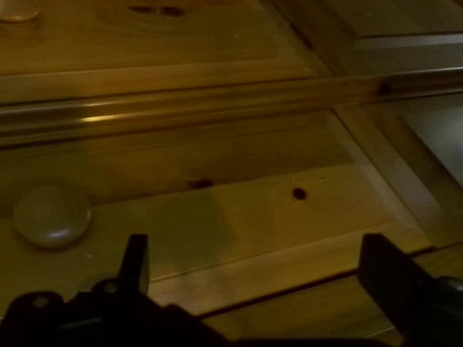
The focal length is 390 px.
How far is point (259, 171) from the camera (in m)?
0.306
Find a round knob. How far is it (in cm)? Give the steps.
Position in the image: (51, 214)
Endpoints: (13, 221), (91, 212)
Apparent size = √((91 - 13)² + (221 - 212)²) = 79 px
Actual size ≈ 4.5 cm
Distance = focal length × actual size / apparent size = 390 × 4.5 / 79 = 22.2 cm
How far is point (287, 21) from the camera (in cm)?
44.9
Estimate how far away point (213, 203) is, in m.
0.276
